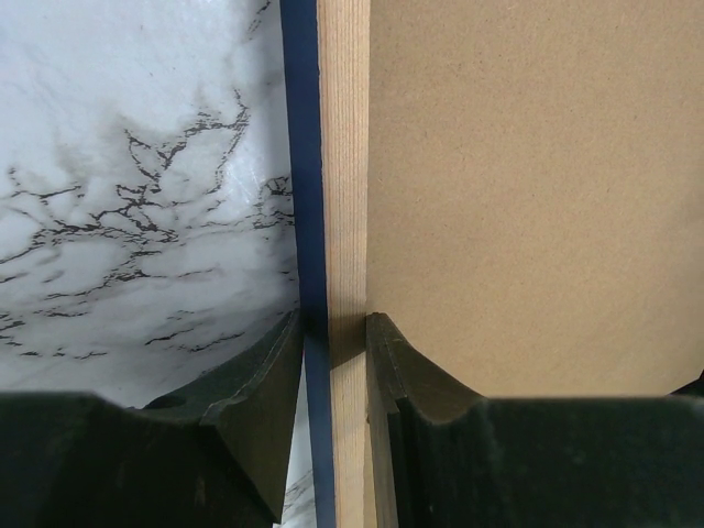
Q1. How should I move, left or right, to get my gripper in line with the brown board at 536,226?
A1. Right

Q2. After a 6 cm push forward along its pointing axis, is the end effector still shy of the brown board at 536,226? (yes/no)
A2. No

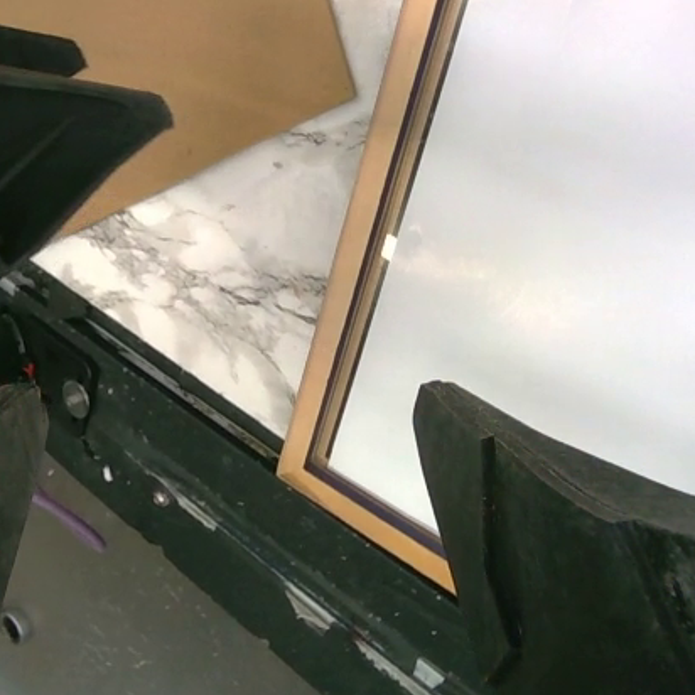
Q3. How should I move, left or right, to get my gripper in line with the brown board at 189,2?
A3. Left

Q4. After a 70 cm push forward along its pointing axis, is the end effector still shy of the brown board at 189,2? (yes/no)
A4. No

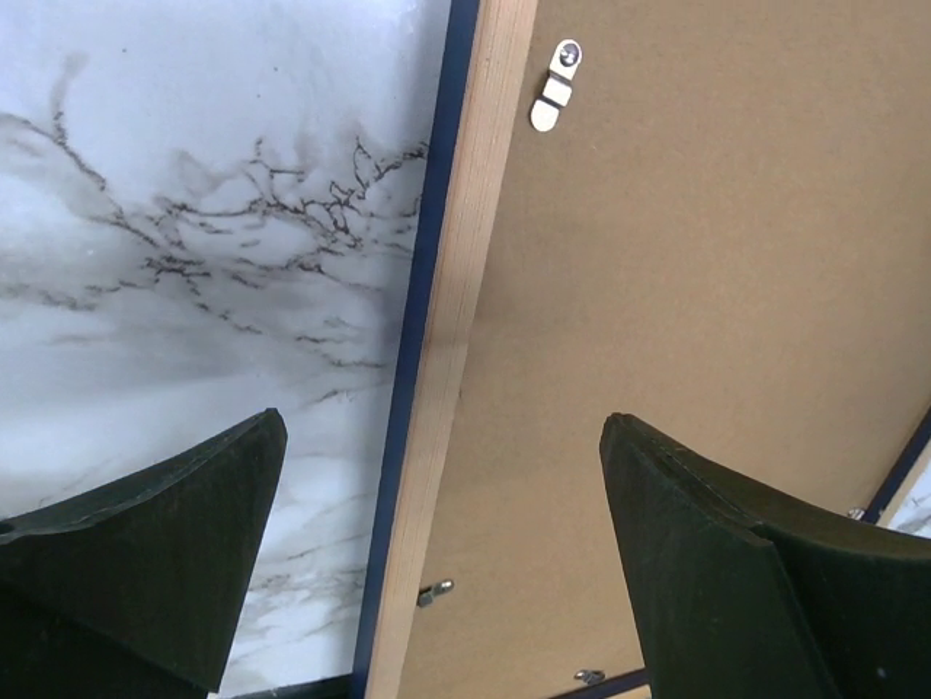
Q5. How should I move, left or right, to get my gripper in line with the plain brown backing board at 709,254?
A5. Right

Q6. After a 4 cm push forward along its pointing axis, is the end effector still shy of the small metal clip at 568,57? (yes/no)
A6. Yes

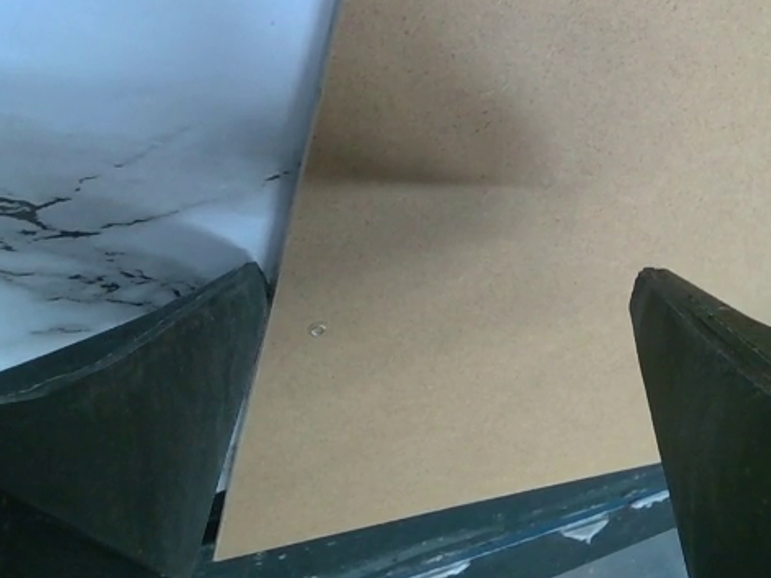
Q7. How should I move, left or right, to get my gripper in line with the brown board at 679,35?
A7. Right

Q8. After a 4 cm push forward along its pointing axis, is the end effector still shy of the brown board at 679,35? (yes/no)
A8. Yes

